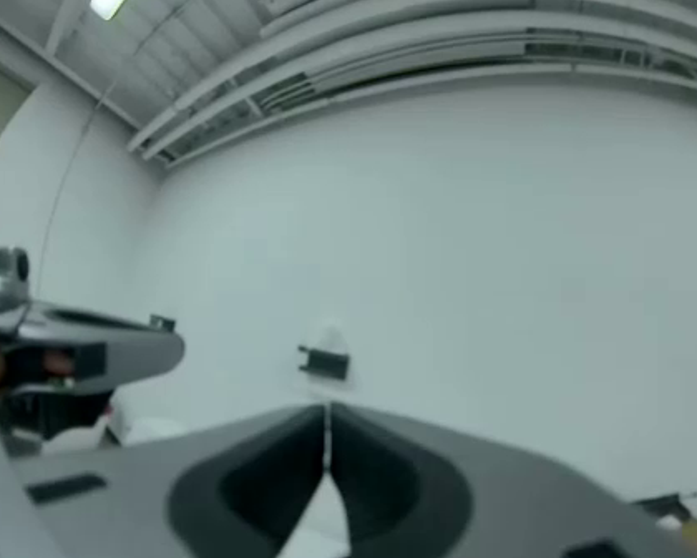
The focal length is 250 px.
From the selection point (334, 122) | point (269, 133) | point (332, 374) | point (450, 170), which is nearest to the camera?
point (332, 374)

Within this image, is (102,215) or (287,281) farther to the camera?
(102,215)

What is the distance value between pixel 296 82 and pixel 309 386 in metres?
1.80

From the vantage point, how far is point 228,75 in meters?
1.21

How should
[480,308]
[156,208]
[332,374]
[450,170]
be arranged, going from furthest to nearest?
[156,208] > [450,170] > [332,374] > [480,308]

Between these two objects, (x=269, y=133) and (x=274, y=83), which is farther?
(x=269, y=133)

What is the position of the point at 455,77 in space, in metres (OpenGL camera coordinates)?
(0.582, 1.056, -1.066)

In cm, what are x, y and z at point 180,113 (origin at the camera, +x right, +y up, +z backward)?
(-155.8, 158.3, -179.9)

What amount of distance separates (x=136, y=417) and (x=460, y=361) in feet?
6.40

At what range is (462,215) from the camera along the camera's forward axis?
907 millimetres

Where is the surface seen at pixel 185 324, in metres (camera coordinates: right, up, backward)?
(-0.962, -0.271, -1.279)

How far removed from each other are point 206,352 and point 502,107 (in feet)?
6.39

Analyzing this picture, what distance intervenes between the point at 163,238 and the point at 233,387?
1.50 m

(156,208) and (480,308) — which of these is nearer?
(480,308)

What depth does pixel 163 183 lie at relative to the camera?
219.5cm

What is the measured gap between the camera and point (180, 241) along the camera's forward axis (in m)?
1.60

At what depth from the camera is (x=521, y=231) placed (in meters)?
0.80

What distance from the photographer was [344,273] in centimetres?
100.6

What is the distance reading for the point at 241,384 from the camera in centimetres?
100.6

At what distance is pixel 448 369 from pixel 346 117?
144.4 centimetres

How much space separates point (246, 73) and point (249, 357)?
1863 mm

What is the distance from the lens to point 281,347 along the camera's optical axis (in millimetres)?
997

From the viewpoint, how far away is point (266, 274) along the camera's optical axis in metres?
1.16
